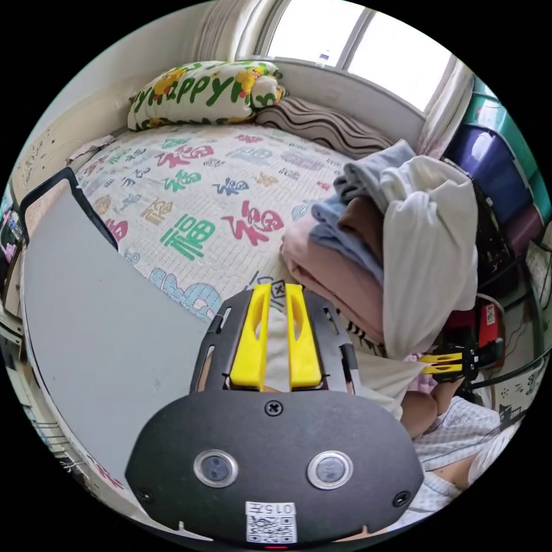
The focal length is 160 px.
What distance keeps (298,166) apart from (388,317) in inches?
22.75

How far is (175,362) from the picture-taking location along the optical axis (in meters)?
0.19

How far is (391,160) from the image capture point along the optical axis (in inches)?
8.12

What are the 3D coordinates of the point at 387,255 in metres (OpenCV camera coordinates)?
(0.151, -0.034, 0.191)

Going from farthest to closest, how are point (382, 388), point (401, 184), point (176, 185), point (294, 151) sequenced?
point (294, 151)
point (176, 185)
point (382, 388)
point (401, 184)

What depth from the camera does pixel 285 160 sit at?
1.719 feet

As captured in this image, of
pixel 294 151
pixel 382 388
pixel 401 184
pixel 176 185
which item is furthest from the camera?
pixel 294 151

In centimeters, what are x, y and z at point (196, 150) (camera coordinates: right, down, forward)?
(-32.2, -51.1, 46.7)

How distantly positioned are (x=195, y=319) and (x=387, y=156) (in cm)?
45.0

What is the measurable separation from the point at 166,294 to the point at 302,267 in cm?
24.4

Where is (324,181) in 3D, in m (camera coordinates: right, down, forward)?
(0.168, -0.353, 0.501)

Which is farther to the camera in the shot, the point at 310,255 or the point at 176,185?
the point at 176,185

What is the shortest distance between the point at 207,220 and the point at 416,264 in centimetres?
39.9

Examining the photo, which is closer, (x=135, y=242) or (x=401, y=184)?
(x=401, y=184)

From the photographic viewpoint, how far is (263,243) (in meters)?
0.33

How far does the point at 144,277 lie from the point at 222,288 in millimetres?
155

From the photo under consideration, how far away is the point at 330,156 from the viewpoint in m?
0.66

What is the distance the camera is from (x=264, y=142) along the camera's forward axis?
0.59 metres

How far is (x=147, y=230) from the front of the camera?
286mm

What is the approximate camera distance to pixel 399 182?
0.548 ft

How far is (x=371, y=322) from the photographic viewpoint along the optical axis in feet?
0.90

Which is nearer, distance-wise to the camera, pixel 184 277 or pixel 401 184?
pixel 401 184

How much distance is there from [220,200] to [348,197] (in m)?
0.29
